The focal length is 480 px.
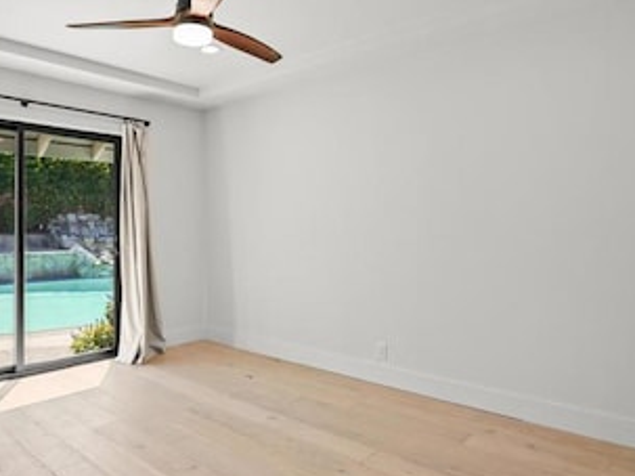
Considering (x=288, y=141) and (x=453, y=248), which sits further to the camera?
(x=288, y=141)

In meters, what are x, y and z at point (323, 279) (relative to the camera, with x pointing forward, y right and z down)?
(4.15, 0.00, 0.36)

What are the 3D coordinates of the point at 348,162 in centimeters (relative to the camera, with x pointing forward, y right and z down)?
(400, 20, -60)

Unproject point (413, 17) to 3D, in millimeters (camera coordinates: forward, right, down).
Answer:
(3231, 558, -1380)

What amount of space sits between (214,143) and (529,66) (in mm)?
2859

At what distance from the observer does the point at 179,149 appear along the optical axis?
474cm

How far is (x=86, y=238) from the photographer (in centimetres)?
411

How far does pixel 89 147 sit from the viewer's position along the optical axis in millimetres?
4066

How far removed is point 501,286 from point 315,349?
1.59 metres

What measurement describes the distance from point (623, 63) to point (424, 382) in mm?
2268

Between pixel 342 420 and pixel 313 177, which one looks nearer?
pixel 342 420

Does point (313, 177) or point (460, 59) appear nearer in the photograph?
point (460, 59)

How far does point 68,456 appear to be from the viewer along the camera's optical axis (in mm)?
2309

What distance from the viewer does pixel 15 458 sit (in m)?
2.24

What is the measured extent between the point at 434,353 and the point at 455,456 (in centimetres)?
97

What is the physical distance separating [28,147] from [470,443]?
3.72m

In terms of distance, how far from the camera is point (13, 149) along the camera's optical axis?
345cm

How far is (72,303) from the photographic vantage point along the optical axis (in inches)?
159

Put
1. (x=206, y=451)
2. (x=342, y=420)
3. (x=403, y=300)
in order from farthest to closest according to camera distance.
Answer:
1. (x=403, y=300)
2. (x=342, y=420)
3. (x=206, y=451)

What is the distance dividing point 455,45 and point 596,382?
2273 millimetres

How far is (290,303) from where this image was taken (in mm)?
4359

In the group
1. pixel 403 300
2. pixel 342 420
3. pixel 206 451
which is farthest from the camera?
pixel 403 300

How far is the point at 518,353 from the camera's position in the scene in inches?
130
